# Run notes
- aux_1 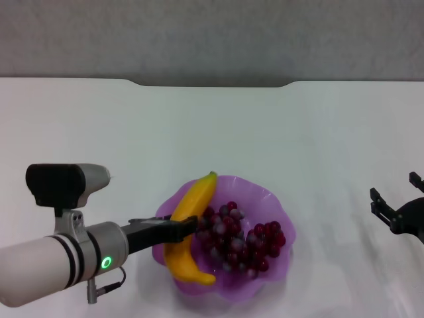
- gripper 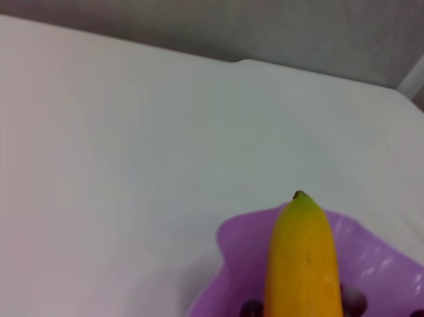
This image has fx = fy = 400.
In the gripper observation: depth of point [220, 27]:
591 mm.
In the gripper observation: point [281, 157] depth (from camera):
435 mm.
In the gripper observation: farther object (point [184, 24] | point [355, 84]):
Point [355, 84].
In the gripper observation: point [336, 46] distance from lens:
701 mm.
